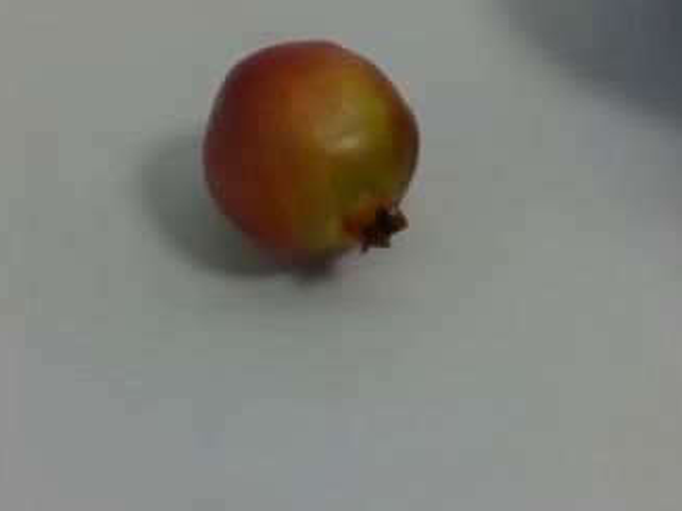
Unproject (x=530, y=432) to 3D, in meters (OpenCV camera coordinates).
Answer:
(0.056, 0.053, 0.375)

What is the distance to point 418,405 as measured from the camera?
38.2 centimetres

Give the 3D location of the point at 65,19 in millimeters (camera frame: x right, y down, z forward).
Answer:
(-110, -94, 506)

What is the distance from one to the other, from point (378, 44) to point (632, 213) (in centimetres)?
12.6

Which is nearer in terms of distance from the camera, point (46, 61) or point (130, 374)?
point (130, 374)

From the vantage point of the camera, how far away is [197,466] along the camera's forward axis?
14.50 inches

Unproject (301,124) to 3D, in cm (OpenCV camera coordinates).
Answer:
(-1.1, -3.7, 36.0)

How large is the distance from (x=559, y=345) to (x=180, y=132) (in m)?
0.16

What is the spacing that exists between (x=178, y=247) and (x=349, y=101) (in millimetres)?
93

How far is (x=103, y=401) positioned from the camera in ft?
1.26

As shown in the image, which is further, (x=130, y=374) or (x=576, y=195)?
(x=576, y=195)

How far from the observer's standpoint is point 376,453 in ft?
1.22

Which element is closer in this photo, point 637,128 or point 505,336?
point 505,336

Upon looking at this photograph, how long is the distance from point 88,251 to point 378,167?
112 mm

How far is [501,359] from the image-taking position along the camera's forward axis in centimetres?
39.3

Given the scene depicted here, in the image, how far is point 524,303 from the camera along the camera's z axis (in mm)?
408

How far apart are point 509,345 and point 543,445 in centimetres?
3.8

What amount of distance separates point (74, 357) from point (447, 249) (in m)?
0.13

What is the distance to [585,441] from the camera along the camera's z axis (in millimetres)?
373

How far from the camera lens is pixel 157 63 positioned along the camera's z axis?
1.604 feet

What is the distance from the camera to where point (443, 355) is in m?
0.39
